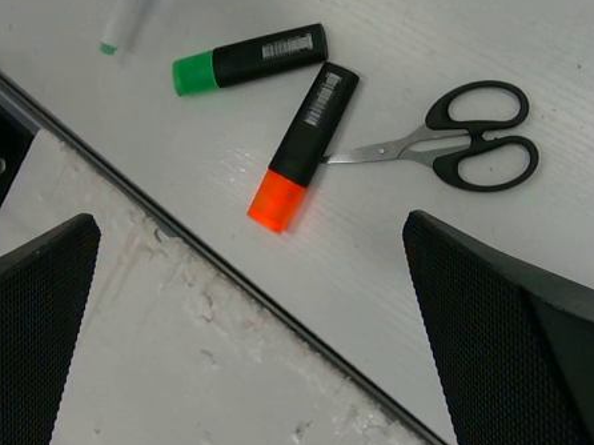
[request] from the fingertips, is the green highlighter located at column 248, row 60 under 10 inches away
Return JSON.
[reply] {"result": true}
